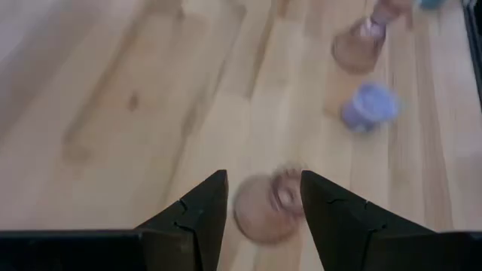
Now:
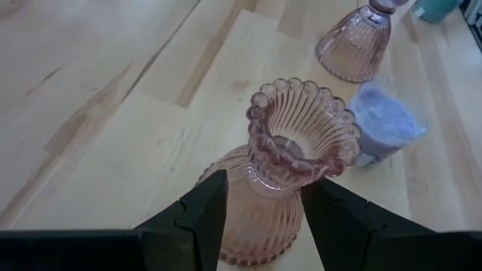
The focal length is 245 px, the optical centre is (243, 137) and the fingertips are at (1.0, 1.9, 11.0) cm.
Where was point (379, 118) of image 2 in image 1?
[370, 105]
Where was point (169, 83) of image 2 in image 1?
[238, 83]
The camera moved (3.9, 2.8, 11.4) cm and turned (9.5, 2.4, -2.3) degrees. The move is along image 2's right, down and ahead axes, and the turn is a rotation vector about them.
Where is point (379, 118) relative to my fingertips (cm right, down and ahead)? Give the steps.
Match in image 1: (370, 105)
Lens distortion: small
With the camera's turn undone = (370, 105) rotated by (-9.5, -2.4, 2.3) degrees = (357, 151)
Shift in y = 151 - 118 = 33 px
Pixels from centre = 151 - 137 = 14 px
Depth = (focal length * move down - pixels from centre * move ahead) / shift = (245 * 2.8 - 14 * 11.4) / 33 = (686 - 159.6) / 33 = 526.4 / 33 = 16.0 cm
Right of the camera = (x - centre x) * depth / focal length = (379 - 243) * 16.0 / 245 = 8.9 cm
Down from the camera = (y - centre y) * depth / focal length = (118 - 137) * 16.0 / 245 = -1.2 cm
From the fingertips = (right, down, depth) - fingertips = (8.9, -1.2, 16.0) - (1.0, 1.9, 11.0) = (7.9, -3.1, 5.0) cm
Between the fingers? no
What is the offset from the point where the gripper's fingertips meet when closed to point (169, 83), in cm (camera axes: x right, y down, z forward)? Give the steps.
Match in image 1: (238, 83)
Lens distortion: small
With the camera's turn undone = (238, 83) rotated by (-9.5, -2.4, 2.3) degrees = (229, 124)
Shift in x = 229 - 169 = 60 px
Pixels from centre = 229 - 243 = -14 px
Depth = (focal length * move right - pixels from centre * move ahead) / shift = (245 * 3.9 - (-14) * 11.4) / 60 = (955.5 - (-159.6)) / 60 = 1115.1 / 60 = 18.6 cm
Right of the camera = (x - centre x) * depth / focal length = (169 - 243) * 18.6 / 245 = -5.6 cm
Down from the camera = (y - centre y) * depth / focal length = (83 - 137) * 18.6 / 245 = -4.1 cm
From the fingertips = (right, down, depth) - fingertips = (-5.6, -4.1, 18.6) - (1.0, 1.9, 11.0) = (-6.6, -6.0, 7.6) cm
Between the fingers? no
